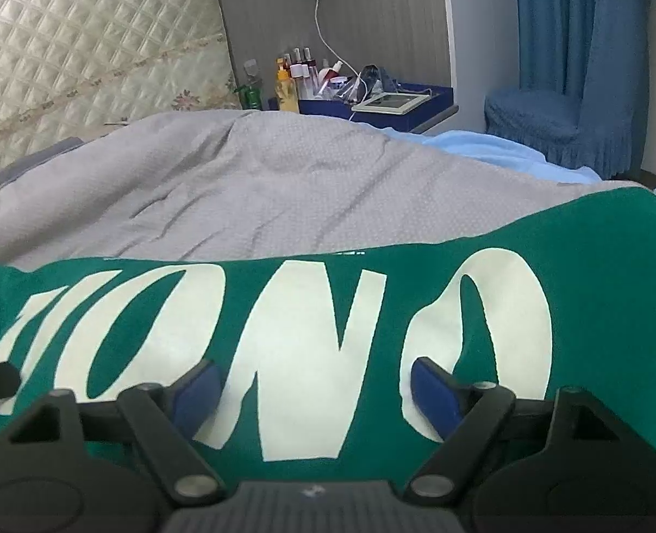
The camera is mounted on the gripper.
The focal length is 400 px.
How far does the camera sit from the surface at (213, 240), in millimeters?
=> It's 386 millimeters away.
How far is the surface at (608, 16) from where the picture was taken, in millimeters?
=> I'd say 652 millimeters.
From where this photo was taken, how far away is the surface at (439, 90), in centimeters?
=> Looks like 98.5 centimeters.
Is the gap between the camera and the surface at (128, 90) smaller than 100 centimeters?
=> yes
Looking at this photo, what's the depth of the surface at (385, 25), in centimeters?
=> The camera is 99.0 centimeters from the surface at (385, 25).
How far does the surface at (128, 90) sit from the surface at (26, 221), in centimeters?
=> Roughly 49.1 centimeters in a straight line.
